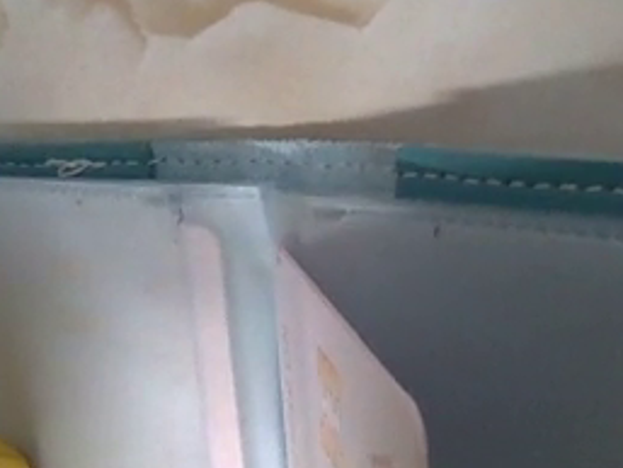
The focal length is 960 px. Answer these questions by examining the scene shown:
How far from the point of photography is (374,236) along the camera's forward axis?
0.374 ft

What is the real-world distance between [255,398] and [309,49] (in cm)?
4.5

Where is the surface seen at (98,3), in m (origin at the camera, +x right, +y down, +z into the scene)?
(-0.029, -0.031, 0.139)

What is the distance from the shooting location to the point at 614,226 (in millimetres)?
98

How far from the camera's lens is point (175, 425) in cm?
13.6

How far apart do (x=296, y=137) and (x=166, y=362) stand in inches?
1.45

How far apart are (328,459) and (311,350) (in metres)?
0.014

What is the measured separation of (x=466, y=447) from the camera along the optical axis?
111 mm

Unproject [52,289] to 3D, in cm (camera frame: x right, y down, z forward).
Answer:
(-3.8, 0.9, 14.4)

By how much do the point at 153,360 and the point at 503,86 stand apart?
0.062m

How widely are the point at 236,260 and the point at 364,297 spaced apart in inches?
0.76

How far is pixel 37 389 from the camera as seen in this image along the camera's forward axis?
15.1 cm

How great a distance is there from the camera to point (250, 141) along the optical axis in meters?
0.128

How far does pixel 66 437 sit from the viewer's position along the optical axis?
0.149 m

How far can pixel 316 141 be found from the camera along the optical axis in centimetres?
12.2

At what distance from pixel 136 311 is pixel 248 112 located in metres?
0.032

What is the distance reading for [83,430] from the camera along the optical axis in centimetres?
14.7

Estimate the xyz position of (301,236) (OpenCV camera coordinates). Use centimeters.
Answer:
(-0.1, 0.1, 12.0)
